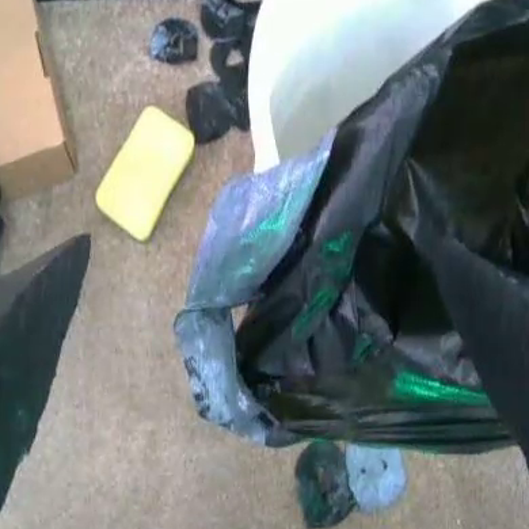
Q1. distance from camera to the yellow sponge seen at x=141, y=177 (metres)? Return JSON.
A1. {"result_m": 0.506}

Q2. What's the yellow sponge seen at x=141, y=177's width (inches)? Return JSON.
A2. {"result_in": 2.8}

